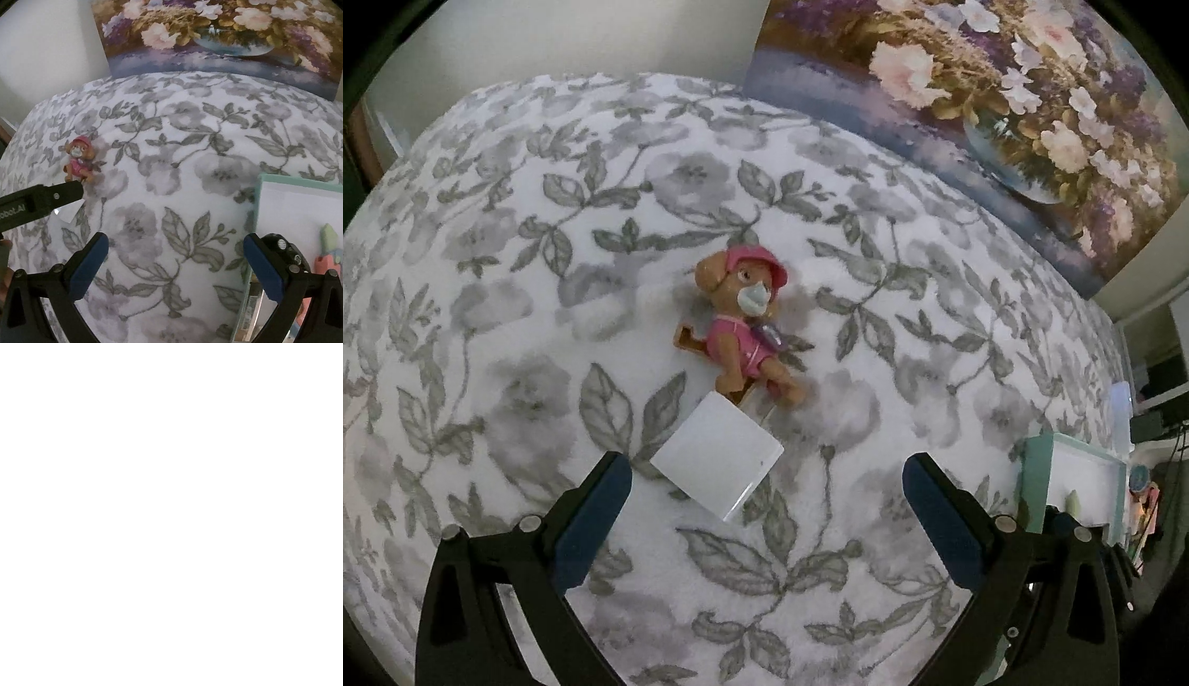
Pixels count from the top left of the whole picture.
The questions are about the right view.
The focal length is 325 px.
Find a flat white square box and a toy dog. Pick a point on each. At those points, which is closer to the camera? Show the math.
Flat white square box: at (717, 465), depth ≈ 12.8 cm
Toy dog: at (746, 322), depth ≈ 15.0 cm
Depths: 12.8 < 15.0
Closer to the camera: flat white square box
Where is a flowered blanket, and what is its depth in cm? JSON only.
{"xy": [502, 296], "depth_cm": 14.7}
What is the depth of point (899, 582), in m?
0.147
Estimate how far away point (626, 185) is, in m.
0.192
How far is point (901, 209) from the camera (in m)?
0.244
